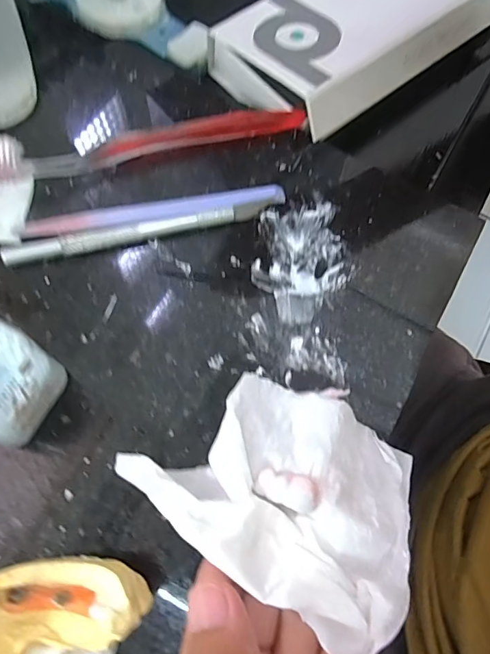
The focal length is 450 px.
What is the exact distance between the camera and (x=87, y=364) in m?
0.211

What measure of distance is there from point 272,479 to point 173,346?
0.081m

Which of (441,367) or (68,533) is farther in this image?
(441,367)

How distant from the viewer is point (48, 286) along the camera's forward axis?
0.224 meters

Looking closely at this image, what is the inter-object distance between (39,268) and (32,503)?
11.2 cm

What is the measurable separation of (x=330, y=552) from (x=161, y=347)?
4.56 inches

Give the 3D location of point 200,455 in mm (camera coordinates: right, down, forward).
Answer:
(-20, 58, 197)

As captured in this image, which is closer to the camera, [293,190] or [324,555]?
[324,555]

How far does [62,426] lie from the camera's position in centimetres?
20.0

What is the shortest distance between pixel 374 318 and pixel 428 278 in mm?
38

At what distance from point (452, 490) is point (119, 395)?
0.299 meters

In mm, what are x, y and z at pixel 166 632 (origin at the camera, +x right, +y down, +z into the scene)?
(-31, 122, 172)

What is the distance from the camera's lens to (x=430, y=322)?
223 millimetres

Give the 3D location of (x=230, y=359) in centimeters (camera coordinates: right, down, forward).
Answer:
(-0.7, 1.6, 21.5)

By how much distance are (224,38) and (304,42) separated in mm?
48

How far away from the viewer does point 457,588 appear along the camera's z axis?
0.318 meters

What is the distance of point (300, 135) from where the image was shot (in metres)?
0.268

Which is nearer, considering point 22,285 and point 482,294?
point 22,285

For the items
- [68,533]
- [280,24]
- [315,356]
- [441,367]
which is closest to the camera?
[68,533]

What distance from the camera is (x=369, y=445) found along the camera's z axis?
196mm

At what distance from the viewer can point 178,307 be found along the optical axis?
0.222m

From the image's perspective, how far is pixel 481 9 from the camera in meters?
0.289

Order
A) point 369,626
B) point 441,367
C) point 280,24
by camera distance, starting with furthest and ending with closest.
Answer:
1. point 441,367
2. point 280,24
3. point 369,626
